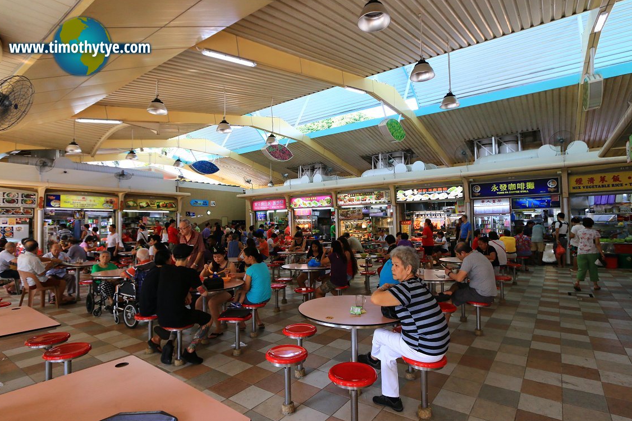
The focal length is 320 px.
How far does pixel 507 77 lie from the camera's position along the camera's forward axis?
9771 millimetres

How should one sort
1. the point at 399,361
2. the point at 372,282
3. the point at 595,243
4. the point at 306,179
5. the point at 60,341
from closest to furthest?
the point at 60,341, the point at 399,361, the point at 595,243, the point at 372,282, the point at 306,179

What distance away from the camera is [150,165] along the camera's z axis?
57.1ft

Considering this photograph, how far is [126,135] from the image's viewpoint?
1231 centimetres

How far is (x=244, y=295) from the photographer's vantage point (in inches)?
181

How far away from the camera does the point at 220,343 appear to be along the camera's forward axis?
4338 mm

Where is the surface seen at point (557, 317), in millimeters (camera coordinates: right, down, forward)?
(3825, 1688, 5019)

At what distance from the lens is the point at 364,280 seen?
8587 mm

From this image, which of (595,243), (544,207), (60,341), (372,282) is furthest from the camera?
(544,207)

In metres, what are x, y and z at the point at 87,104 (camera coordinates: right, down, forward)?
(-4.39, -2.04, 6.11)

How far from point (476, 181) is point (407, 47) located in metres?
6.31

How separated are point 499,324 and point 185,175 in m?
17.7

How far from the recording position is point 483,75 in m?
10.1

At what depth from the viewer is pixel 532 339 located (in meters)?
4.15

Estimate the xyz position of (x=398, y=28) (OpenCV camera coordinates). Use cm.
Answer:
(141, -312, 544)

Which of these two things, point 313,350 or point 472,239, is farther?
point 472,239

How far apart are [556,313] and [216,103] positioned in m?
8.84

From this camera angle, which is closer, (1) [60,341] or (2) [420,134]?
(1) [60,341]

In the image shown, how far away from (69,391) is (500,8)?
6.69 meters

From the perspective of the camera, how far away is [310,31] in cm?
542

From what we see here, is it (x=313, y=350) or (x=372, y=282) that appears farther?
(x=372, y=282)

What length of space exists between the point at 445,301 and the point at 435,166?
10188 millimetres

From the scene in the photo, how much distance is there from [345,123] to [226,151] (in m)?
6.80
